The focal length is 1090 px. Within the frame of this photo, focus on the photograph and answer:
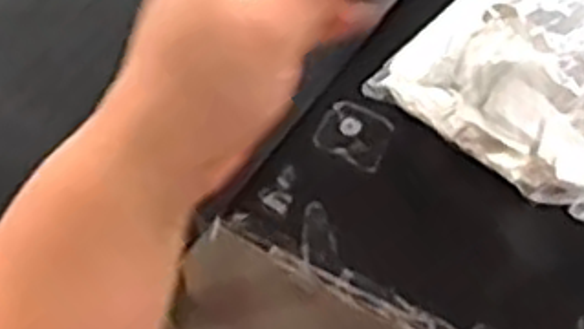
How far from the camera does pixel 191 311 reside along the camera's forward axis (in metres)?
1.389

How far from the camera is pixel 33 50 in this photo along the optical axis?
67.6 centimetres

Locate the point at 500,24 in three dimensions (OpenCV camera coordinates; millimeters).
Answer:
(123, -83, 638)

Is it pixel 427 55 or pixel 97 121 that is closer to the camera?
pixel 97 121

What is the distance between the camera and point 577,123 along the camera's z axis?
2.091ft

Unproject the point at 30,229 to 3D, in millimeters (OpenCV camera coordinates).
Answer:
(-91, 22, 387)

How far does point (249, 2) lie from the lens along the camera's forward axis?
0.403 metres

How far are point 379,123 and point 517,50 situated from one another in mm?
96

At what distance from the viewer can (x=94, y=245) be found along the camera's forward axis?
39.5 cm

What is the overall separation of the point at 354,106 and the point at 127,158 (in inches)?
11.56

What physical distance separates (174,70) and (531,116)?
29.9 centimetres

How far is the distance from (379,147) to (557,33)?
0.128 m

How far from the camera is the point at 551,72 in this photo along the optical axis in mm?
609

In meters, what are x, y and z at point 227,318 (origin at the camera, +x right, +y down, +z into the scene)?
(-0.080, 0.194, 1.392)

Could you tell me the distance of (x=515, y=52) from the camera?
631 millimetres

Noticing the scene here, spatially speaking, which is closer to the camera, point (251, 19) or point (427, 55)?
point (251, 19)

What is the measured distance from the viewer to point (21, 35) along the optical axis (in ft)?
2.230

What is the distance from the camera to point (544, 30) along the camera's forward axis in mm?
620

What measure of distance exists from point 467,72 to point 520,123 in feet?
0.141

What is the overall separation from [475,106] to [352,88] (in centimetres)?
8.1
